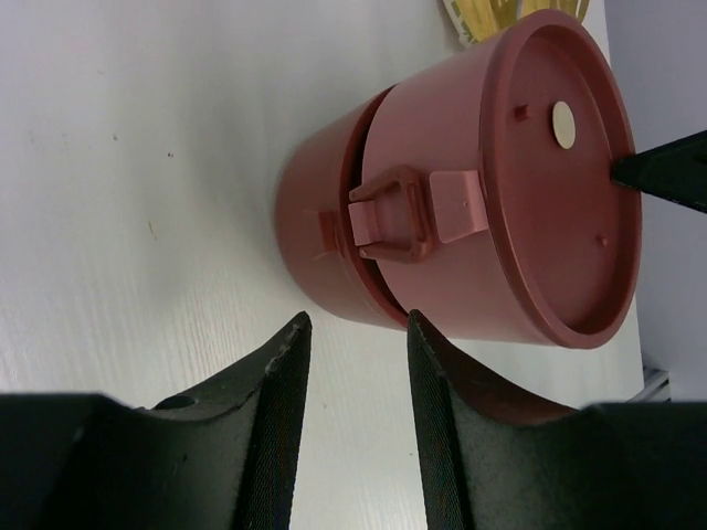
The photo places pixel [468, 325] at a depth of 19.4 centimetres.
Along the camera's viewing axis, pixel [391, 131] is 19.0 centimetres out.
The camera is separated from pixel [552, 199] by 19.5 centimetres.
Pixel [138, 385] is at a depth of 24.3 centimetres.
Of pixel [248, 506] and pixel [246, 351], the one with the larger depth is pixel [246, 351].
In this image, the depth of pixel [474, 318] is roughly 18.7 centimetres.
